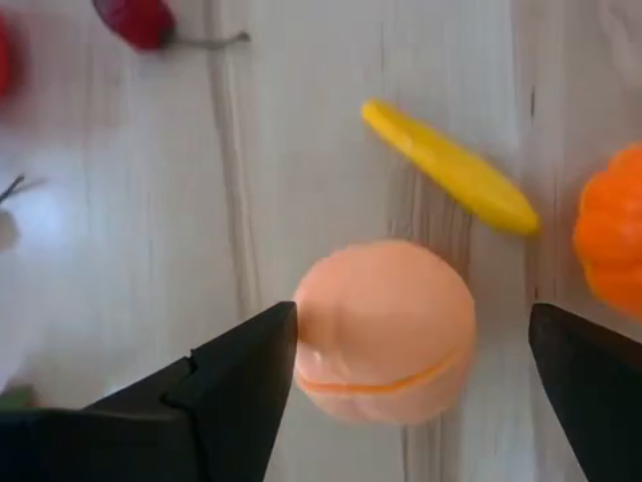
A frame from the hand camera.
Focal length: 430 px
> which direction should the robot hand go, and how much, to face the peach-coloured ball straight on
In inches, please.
left by 0.3 inches, then up by 0.1 inches
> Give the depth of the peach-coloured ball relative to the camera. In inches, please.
about 4.7 inches
